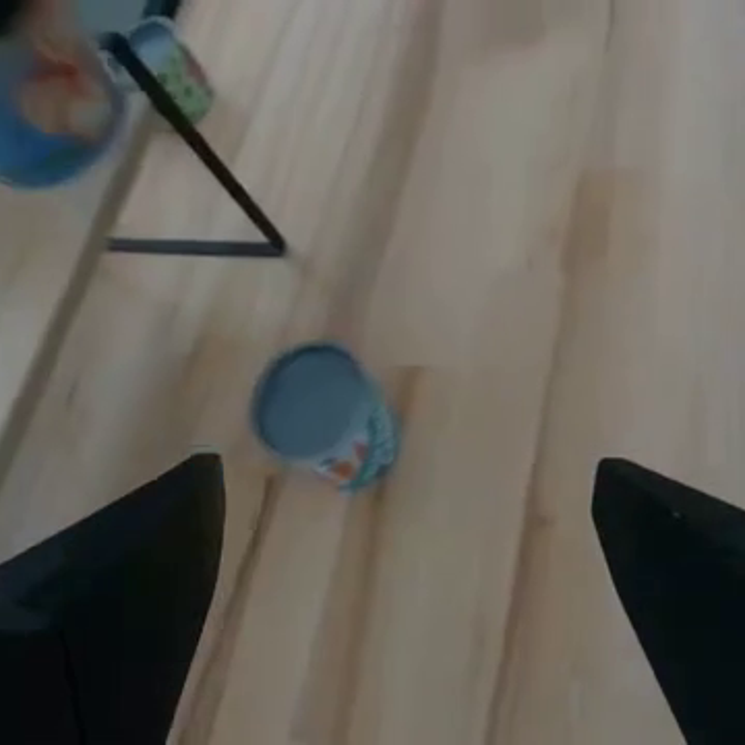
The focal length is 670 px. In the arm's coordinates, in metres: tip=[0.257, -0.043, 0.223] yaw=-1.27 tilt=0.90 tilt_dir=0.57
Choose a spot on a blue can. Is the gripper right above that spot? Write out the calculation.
Blue can: pixel (323, 414)
Spot straight below the gripper: (545, 655)
Error right in the picture ≈ -0.088 m
Error up in the picture ≈ 0.109 m
Picture right, in the arm's axes = (cos(yaw), sin(yaw)) = (cos(-1.27), sin(-1.27)) = (0.296, -0.955)
Picture up, in the arm's axes = (-sin(yaw), cos(yaw)) = (0.955, 0.296)
Move = error right · picture right + error up · picture up = -0.088 · (0.296, -0.955) + 0.109 · (0.955, 0.296) = (0.078, 0.116) m
New position = tip + move = (0.257, -0.043) + (0.078, 0.116) = (0.335, 0.073) m
Length of the move = √(0.078² + 0.116²) = 0.140 m
Lined up (within 0.02 m)? 0.140 ≥ 0.02, so no
